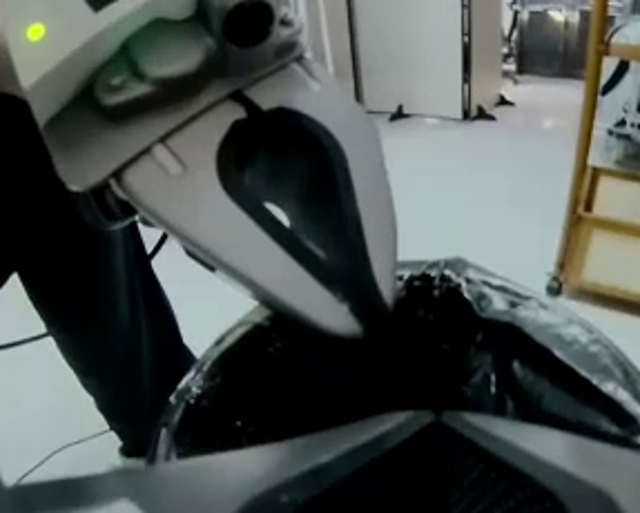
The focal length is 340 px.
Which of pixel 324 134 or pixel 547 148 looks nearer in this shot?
pixel 324 134

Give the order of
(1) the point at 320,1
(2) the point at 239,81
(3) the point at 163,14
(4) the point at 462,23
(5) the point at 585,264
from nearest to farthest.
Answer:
1. (3) the point at 163,14
2. (2) the point at 239,81
3. (5) the point at 585,264
4. (1) the point at 320,1
5. (4) the point at 462,23

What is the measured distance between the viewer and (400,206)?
3.320ft

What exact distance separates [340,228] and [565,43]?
5076mm

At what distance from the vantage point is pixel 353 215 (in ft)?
0.418

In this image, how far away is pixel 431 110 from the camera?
2.000m

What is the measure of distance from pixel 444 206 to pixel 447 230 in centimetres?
15.2

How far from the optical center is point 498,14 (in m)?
1.792

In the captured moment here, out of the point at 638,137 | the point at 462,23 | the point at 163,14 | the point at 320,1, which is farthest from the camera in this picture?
the point at 462,23

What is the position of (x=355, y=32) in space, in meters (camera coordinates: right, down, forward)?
(0.163, -1.593, 2.165)

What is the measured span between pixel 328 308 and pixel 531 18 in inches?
206.09

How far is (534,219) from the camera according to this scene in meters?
0.784

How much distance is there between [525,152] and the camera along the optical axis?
124.4 centimetres

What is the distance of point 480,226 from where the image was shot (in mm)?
816

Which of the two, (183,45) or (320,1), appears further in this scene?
(320,1)

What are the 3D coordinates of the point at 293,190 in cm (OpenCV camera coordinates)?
(-1.2, -2.8, 14.8)

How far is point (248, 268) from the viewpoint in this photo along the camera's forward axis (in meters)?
0.116

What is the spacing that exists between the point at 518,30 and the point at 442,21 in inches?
120.17

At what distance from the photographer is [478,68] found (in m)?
1.774

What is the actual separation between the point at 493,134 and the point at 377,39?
1120 millimetres

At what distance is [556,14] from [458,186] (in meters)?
4.292

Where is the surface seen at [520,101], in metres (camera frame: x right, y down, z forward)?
(1.579, -1.322, 2.280)

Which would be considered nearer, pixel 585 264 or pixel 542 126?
pixel 585 264
